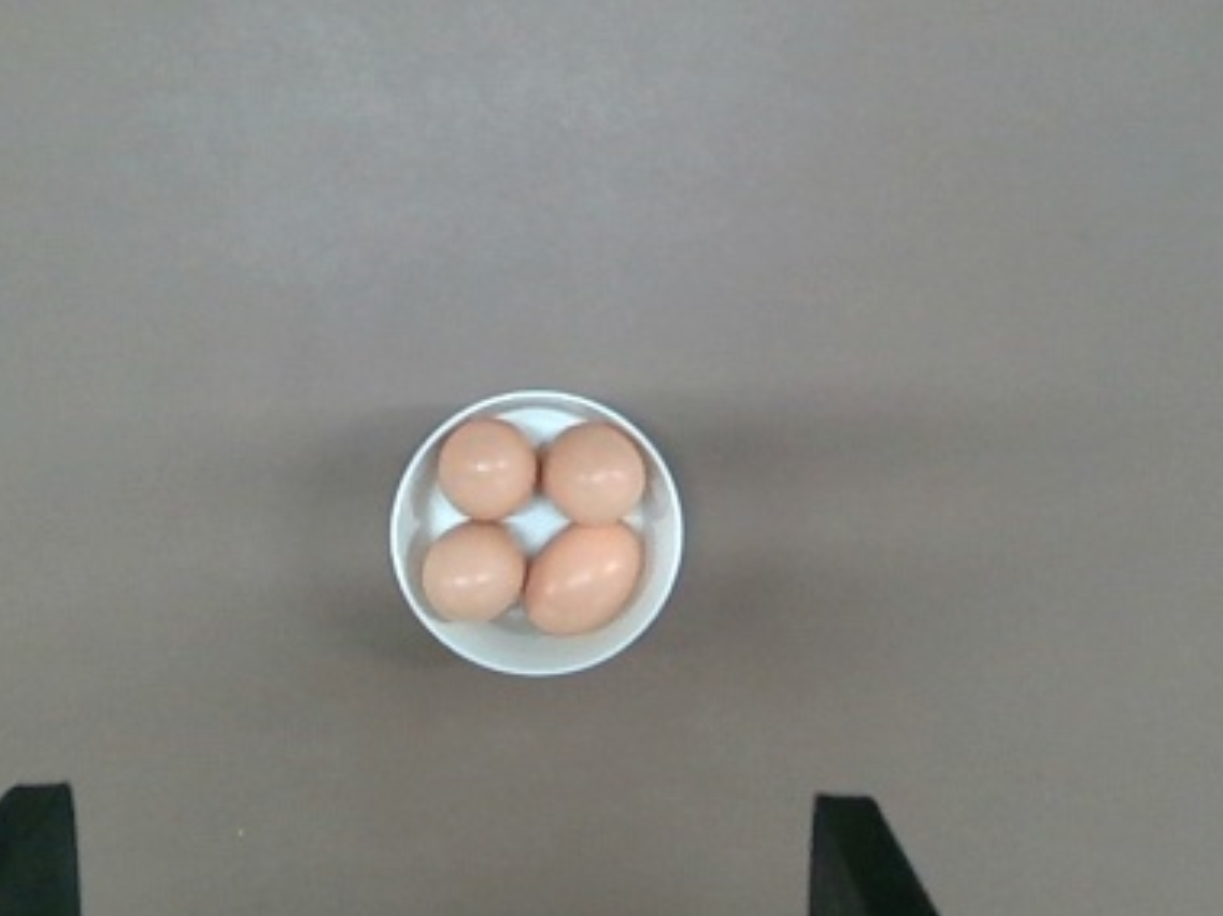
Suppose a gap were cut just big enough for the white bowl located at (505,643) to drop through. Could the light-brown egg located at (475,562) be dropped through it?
Yes
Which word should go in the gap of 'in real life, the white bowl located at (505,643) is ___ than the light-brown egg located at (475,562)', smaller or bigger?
Bigger
